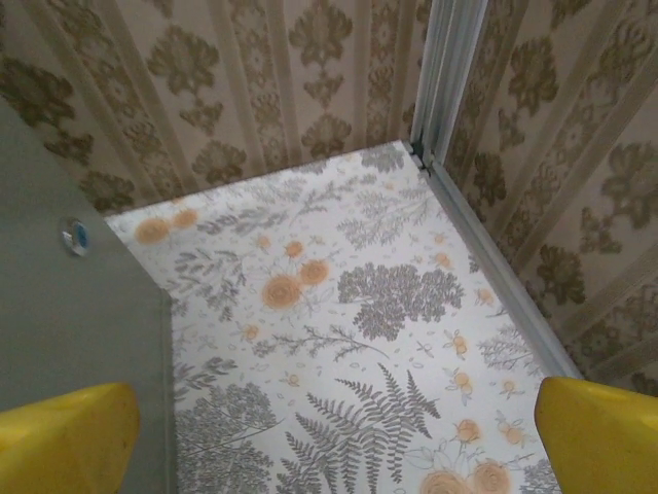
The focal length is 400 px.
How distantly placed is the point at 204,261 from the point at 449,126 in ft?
1.164

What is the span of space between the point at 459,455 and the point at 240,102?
16.31 inches

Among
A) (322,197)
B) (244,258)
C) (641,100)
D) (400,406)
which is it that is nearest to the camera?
(641,100)

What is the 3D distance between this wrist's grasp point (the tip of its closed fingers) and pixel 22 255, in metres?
0.198

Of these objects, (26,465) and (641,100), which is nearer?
(26,465)

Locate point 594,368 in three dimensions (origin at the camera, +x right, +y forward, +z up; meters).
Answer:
(0.261, 0.394, -0.121)

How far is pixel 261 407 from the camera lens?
0.365m

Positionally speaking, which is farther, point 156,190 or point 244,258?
point 156,190

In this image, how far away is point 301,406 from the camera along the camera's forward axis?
36.5cm

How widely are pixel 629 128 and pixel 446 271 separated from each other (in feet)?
0.683

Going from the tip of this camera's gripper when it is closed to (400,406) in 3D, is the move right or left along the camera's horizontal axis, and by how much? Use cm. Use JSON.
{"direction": "right", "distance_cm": 6.1}

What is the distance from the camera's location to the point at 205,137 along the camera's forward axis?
0.469 metres

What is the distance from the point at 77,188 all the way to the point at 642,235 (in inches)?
16.49

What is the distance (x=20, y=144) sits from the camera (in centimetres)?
22.6

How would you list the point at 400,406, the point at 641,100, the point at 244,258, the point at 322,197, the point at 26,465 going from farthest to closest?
the point at 322,197, the point at 244,258, the point at 400,406, the point at 641,100, the point at 26,465

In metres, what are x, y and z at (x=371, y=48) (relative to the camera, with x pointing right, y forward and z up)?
(0.044, 0.447, 0.221)

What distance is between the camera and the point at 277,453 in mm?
344

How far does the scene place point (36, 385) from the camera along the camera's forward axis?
0.634ft

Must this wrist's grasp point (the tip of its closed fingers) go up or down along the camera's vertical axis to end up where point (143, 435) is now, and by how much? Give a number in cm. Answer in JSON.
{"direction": "down", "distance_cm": 10.6}

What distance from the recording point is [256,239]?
1.535ft

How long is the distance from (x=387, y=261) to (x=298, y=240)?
10.4cm

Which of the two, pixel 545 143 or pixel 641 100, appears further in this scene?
pixel 545 143

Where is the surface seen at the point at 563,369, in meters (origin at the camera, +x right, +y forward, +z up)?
(0.234, 0.401, -0.124)

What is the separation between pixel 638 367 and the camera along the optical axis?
1.118 ft

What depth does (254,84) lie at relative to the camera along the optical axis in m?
0.437

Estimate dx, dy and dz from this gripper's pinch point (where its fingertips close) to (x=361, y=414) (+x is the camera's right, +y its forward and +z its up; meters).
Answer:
(0.025, 0.266, -0.115)

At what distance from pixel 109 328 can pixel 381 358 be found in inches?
9.29
